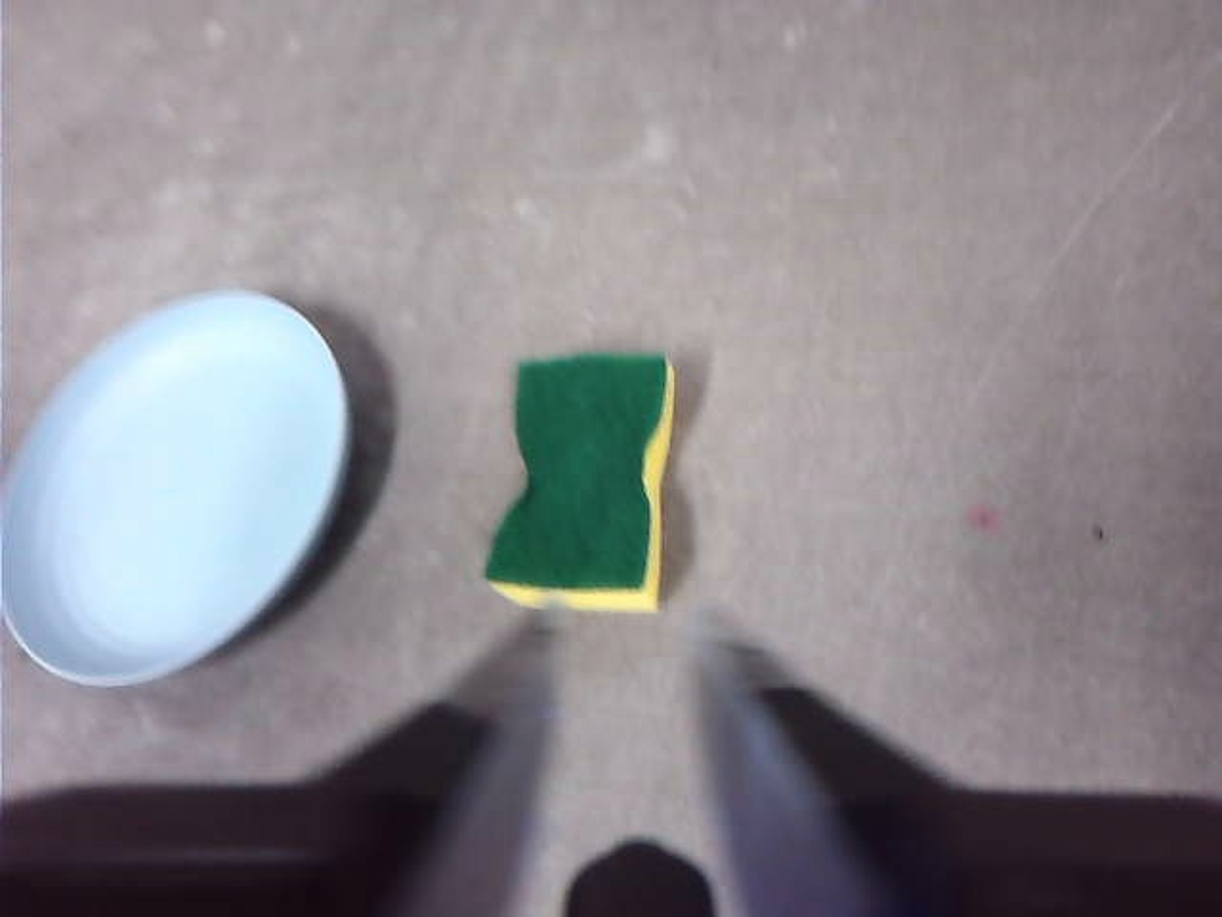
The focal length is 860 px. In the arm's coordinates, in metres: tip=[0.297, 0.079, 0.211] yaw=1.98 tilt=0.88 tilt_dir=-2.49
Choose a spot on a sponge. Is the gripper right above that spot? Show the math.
Sponge: at (579, 539)
Spot straight below the gripper: (778, 783)
Error right in the picture: about -0.066 m
Error up in the picture: about 0.085 m
Picture right, in the arm's axes = (cos(yaw), sin(yaw)) = (cos(1.98), sin(1.98)) = (-0.398, 0.917)
Picture up, in the arm's axes = (-sin(yaw), cos(yaw)) = (-0.917, -0.398)
Move = error right * picture right + error up * picture up = -0.066 * (-0.398, 0.917) + 0.085 * (-0.917, -0.398) = (-0.052, -0.094) m
New position = tip + move = (0.297, 0.079) + (-0.052, -0.094) = (0.245, -0.015) m
Length of the move = sqrt((-0.052)^2 + (-0.094)^2) = 0.107 m
Lined up (within 0.02 m)? 0.107 >= 0.02, so no
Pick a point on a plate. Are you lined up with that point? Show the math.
Plate: at (172, 488)
Spot straight below the gripper: (778, 783)
Error right in the picture: about -0.296 m
Error up in the picture: about 0.148 m
Picture right, in the arm's axes = (cos(yaw), sin(yaw)) = (cos(1.98), sin(1.98)) = (-0.398, 0.917)
Picture up, in the arm's axes = (-sin(yaw), cos(yaw)) = (-0.917, -0.398)
Move = error right * picture right + error up * picture up = -0.296 * (-0.398, 0.917) + 0.148 * (-0.917, -0.398) = (-0.018, -0.330) m
New position = tip + move = (0.297, 0.079) + (-0.018, -0.330) = (0.279, -0.251) m
Length of the move = sqrt((-0.018)^2 + (-0.330)^2) = 0.330 m
Lined up (within 0.02 m)? 0.330 >= 0.02, so no
